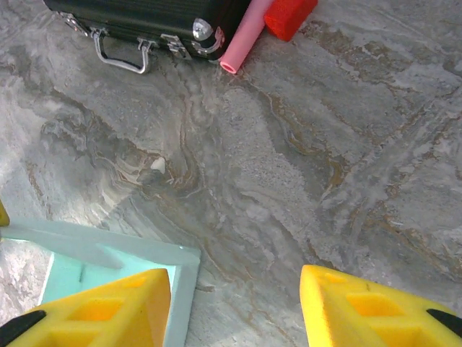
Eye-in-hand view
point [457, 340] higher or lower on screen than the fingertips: Lower.
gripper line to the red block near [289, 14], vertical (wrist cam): Up 98 mm.
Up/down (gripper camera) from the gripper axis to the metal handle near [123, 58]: Up.
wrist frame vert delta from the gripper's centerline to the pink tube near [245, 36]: Up 77 mm.
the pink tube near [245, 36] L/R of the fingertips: Right.
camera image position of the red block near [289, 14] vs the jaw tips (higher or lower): Higher.
